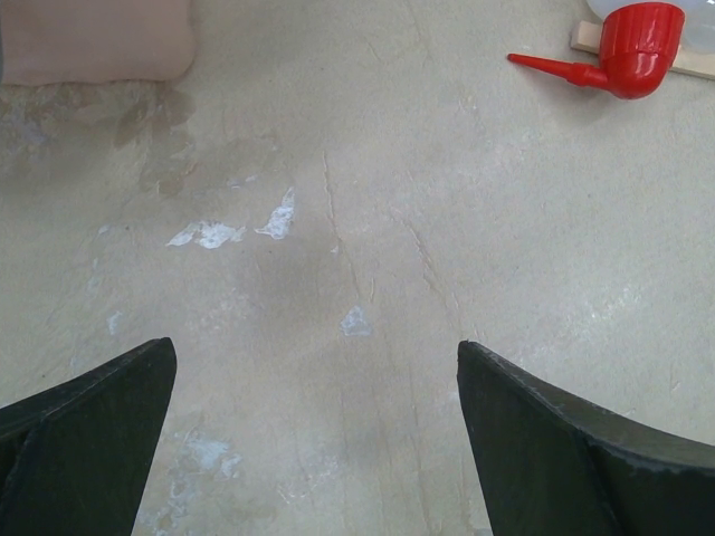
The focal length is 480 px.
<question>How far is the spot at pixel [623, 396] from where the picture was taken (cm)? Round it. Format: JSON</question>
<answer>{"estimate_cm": 28}</answer>
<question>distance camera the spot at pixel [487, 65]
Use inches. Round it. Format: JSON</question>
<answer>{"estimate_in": 11}</answer>
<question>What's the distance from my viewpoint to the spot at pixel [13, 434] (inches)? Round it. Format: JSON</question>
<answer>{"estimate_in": 3}</answer>
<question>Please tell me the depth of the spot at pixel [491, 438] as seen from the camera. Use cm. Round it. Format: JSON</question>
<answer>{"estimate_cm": 12}</answer>
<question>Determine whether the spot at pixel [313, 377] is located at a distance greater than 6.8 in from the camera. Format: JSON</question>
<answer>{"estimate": true}</answer>
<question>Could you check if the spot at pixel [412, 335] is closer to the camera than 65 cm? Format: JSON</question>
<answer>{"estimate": true}</answer>
